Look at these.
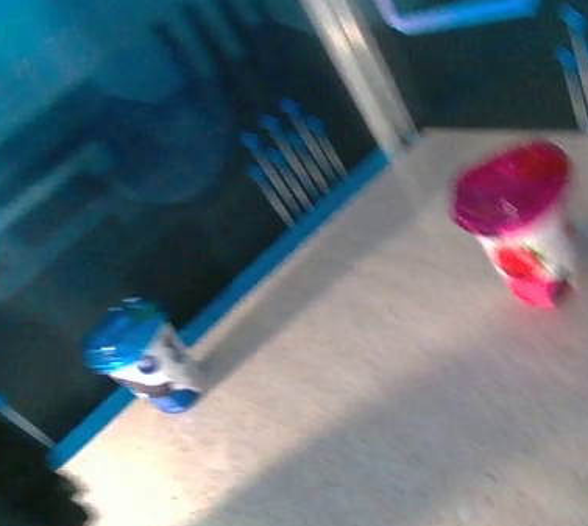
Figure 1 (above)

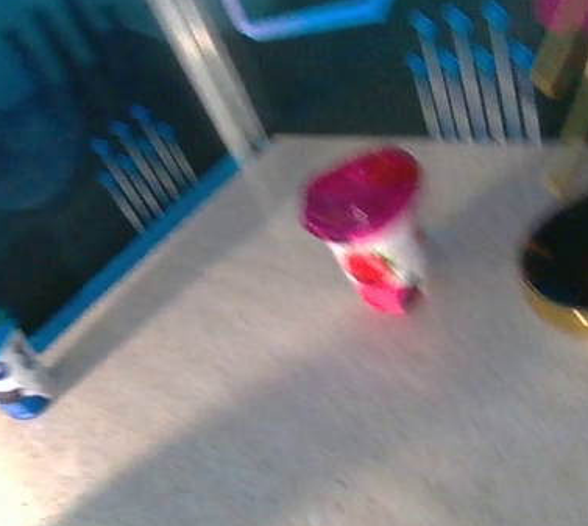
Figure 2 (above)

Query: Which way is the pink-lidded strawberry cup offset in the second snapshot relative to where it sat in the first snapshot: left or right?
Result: left
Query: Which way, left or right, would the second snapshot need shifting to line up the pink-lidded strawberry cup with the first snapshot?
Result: right
